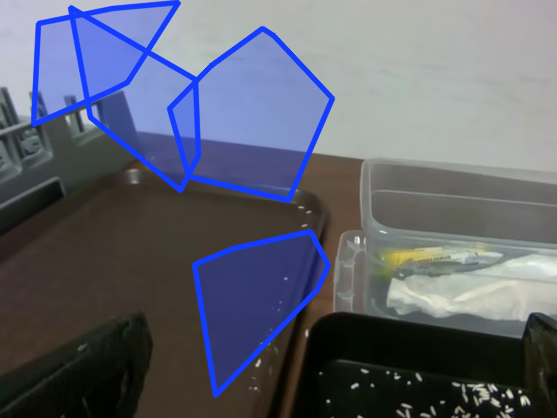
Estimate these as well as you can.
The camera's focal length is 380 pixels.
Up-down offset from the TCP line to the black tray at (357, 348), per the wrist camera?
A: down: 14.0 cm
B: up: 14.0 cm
A

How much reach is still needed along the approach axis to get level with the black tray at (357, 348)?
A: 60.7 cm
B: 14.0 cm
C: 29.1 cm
B

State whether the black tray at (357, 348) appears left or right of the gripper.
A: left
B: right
B

